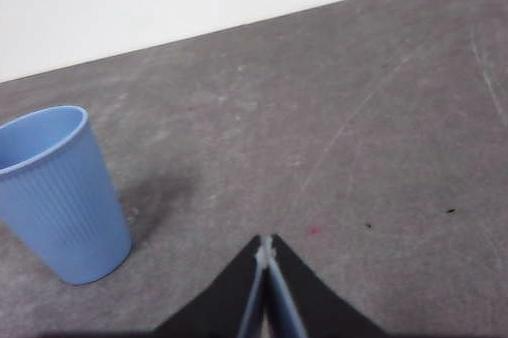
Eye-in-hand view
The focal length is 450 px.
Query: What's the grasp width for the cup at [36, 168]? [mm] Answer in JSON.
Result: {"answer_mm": 73}
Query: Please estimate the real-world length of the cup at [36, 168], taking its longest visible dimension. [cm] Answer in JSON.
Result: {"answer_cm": 12.5}
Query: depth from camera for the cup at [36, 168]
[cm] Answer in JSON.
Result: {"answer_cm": 26.4}
